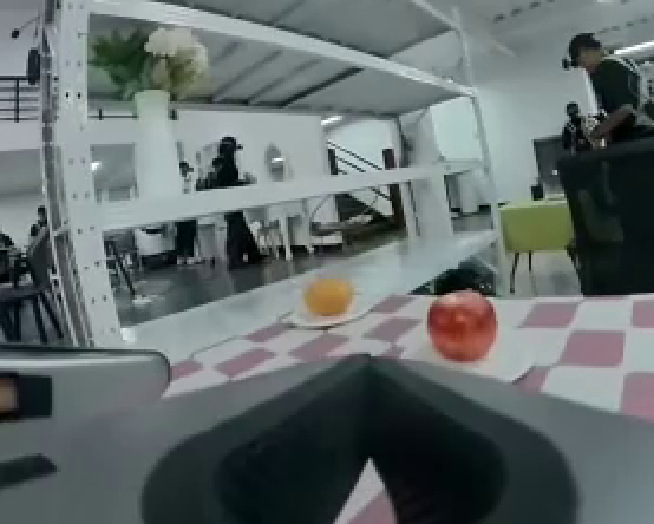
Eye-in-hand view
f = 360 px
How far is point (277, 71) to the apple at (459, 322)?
Approx. 111.3 cm
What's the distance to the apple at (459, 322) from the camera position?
Approx. 36.8 cm
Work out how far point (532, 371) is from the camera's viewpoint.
Approx. 33.5 cm
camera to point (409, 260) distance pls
Approx. 160.6 cm
